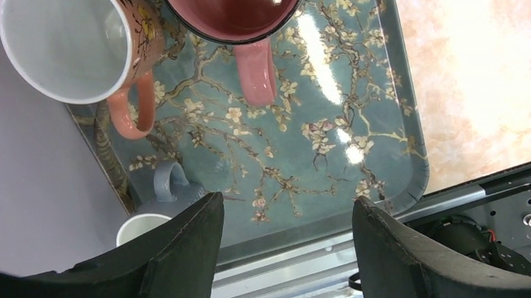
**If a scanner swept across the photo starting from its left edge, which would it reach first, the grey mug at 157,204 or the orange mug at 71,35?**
the orange mug

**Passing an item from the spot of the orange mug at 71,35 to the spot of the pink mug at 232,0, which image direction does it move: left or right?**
right

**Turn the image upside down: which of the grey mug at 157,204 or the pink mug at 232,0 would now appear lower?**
the pink mug

